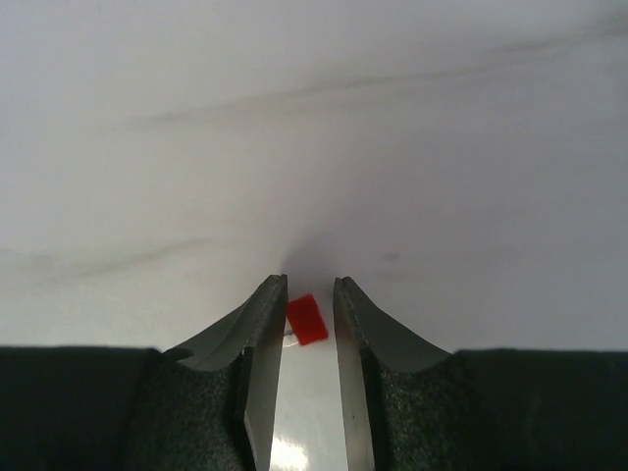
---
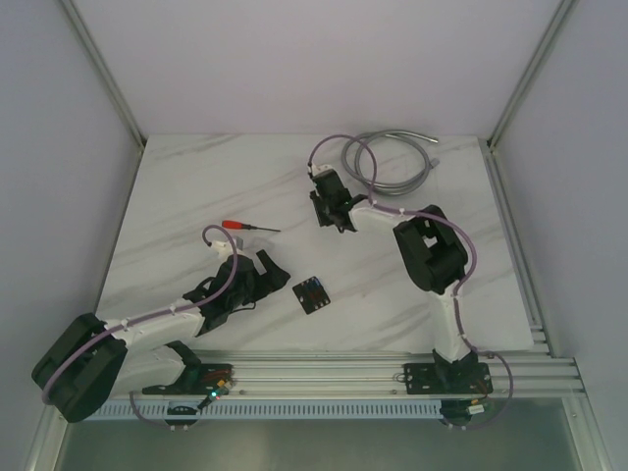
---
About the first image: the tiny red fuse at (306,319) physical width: 0.011 m
